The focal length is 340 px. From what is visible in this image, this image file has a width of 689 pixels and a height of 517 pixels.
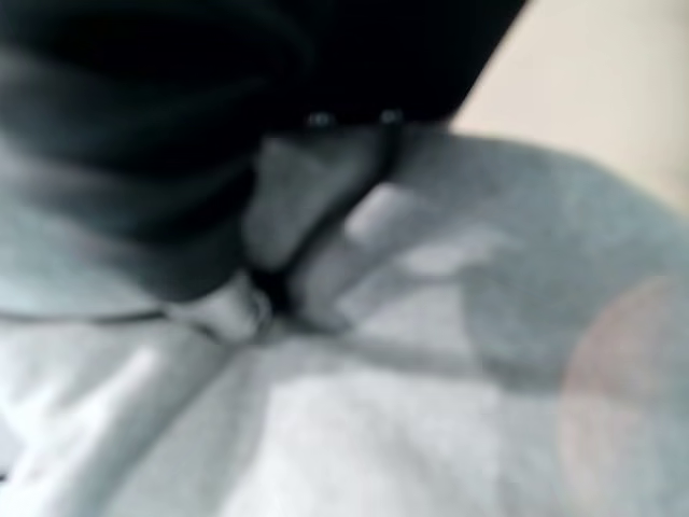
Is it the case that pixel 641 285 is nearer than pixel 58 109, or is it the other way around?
pixel 58 109

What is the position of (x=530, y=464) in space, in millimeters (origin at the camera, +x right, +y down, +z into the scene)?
(35, 33, 58)

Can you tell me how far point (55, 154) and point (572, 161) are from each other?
0.104m

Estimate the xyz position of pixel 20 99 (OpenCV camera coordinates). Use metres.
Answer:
(-0.041, -0.024, 0.045)

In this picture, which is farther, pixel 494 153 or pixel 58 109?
pixel 494 153

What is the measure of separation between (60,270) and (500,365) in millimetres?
91

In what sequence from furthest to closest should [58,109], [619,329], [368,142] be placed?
[368,142] → [619,329] → [58,109]

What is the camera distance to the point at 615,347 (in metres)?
0.066

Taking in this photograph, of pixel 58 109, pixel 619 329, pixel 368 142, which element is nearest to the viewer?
pixel 58 109

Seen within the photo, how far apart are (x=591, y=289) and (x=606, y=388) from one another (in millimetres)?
21

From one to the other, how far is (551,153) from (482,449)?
0.070 m

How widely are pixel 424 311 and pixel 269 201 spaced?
0.144 feet

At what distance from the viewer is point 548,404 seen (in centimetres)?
6.3

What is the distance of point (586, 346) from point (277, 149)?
0.078m

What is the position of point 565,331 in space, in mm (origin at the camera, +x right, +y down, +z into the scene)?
(48, 11, 69)

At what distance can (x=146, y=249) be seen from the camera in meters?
0.064

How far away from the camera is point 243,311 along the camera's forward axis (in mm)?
80

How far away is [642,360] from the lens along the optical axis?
0.063 m

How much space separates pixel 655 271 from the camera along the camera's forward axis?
70mm

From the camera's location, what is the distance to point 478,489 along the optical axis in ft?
0.189

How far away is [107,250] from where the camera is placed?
0.210 ft

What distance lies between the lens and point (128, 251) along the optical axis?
6.4 centimetres
